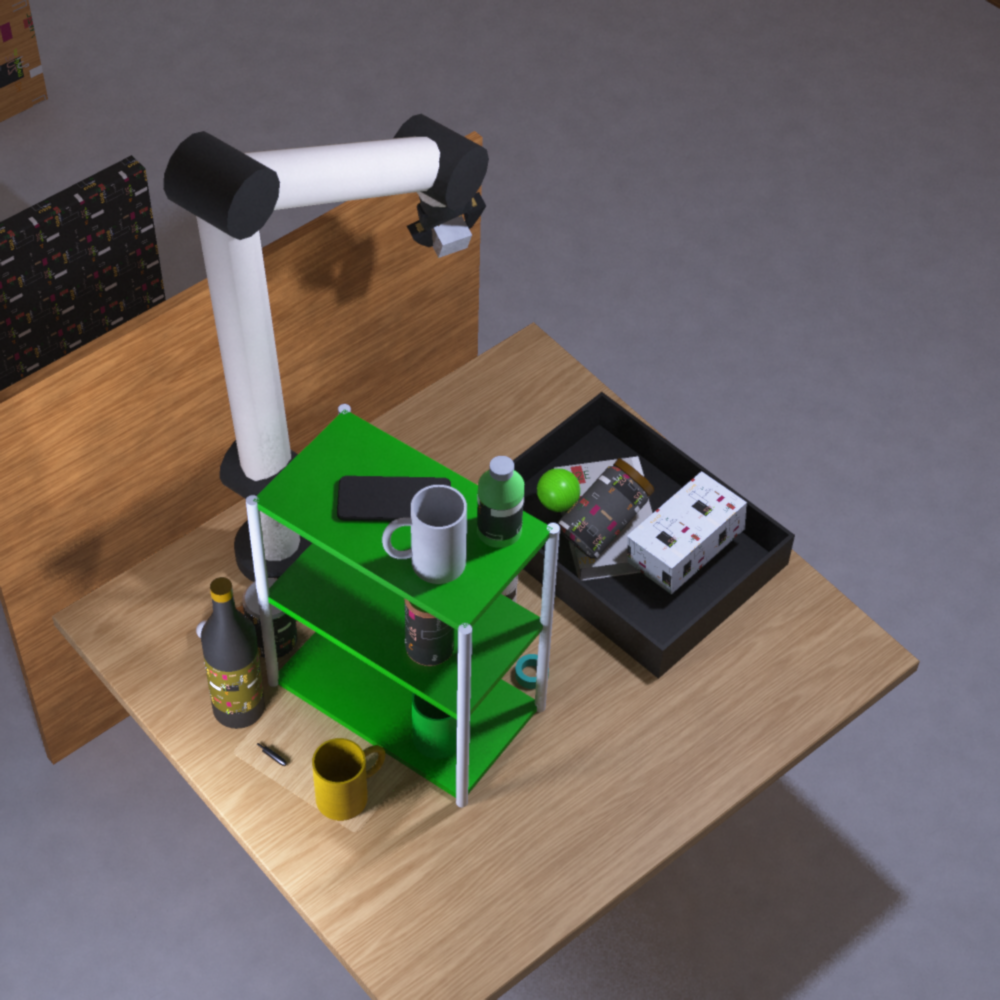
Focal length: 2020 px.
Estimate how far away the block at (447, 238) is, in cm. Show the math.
Actual size ~ 6.0 cm
Edge pixels: (432, 246), (468, 229)
Size in pixels = sqrt((468 - 432)**2 + (246 - 229)**2) = 40 px
Distance from the camera = focal length * actual size / size in pixels = 2020 * 6.0 / 40 = 303.0 cm
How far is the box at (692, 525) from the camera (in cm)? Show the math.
Actual size ~ 18.2 cm
Edge pixels: (641, 571), (730, 492)
Size in pixels = sqrt((730 - 641)**2 + (571 - 492)**2) = 119 px
Distance from the camera = focal length * actual size / size in pixels = 2020 * 18.2 / 119 = 308.9 cm
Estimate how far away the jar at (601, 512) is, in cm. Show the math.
Actual size ~ 14.5 cm
Edge pixels: (573, 544), (638, 472)
Size in pixels = sqrt((638 - 573)**2 + (544 - 472)**2) = 97 px
Distance from the camera = focal length * actual size / size in pixels = 2020 * 14.5 / 97 = 302.0 cm
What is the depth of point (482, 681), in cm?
270.8
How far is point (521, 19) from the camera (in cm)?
488.9
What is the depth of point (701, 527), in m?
3.02
